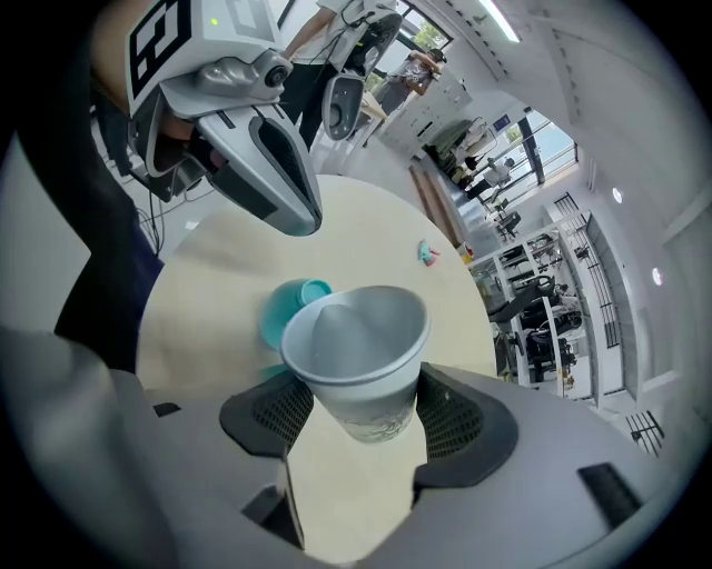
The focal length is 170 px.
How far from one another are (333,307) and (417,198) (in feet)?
9.86

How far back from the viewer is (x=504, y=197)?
447.1cm

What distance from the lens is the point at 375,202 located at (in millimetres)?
447

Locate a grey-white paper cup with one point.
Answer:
(358, 355)

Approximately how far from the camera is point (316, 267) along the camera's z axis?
0.28m

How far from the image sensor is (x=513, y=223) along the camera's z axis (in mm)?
5088

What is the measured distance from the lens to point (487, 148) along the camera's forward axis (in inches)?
113.50

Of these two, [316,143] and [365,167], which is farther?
[365,167]

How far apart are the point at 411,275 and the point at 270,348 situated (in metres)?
0.34

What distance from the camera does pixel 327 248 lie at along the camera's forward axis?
0.30 metres

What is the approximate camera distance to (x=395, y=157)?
2.83 meters

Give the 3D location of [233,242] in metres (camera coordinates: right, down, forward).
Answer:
(-0.194, -0.060, 0.208)

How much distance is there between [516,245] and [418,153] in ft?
10.88

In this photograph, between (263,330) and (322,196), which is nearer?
(263,330)

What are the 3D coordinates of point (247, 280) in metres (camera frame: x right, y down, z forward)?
(-0.162, -0.003, 0.206)

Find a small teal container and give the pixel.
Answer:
[292, 312]

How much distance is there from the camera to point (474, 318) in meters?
0.55

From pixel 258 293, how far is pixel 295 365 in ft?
0.60

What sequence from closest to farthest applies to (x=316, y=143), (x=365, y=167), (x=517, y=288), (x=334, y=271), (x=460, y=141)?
(x=334, y=271) → (x=316, y=143) → (x=365, y=167) → (x=460, y=141) → (x=517, y=288)
